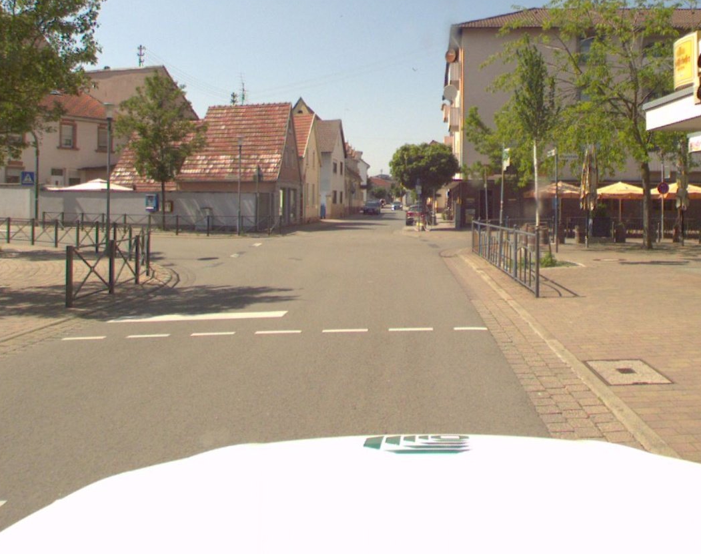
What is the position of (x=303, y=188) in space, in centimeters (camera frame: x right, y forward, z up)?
(-306, 4427, 606)

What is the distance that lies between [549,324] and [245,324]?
3.68m

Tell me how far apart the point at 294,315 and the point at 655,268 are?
7.86 meters

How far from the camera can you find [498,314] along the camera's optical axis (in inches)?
328

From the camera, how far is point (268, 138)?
128ft

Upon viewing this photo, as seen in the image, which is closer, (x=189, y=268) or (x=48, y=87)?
(x=48, y=87)

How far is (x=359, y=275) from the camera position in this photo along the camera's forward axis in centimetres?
1380

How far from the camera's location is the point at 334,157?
189ft

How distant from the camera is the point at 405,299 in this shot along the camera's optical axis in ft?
32.4

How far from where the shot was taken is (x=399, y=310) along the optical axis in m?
8.91

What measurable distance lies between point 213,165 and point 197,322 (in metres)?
31.7

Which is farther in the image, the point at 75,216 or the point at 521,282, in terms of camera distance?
the point at 75,216

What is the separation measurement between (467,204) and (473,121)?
6.78 metres

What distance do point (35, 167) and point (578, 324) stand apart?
3643cm

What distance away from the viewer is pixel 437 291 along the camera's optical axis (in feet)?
35.7

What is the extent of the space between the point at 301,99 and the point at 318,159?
62.8ft

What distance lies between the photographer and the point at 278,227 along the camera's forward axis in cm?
3745

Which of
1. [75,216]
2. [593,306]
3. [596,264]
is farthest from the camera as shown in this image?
[75,216]

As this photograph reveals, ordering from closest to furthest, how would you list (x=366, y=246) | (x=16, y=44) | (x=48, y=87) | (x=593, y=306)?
(x=593, y=306) → (x=16, y=44) → (x=48, y=87) → (x=366, y=246)

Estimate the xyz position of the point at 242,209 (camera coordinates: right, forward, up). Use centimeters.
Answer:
(-537, 3330, 350)

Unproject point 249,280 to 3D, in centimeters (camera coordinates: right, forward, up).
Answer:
(-204, 1381, -2)

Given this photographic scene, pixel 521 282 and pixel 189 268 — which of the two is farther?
pixel 189 268

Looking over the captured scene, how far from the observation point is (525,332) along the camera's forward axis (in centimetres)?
708
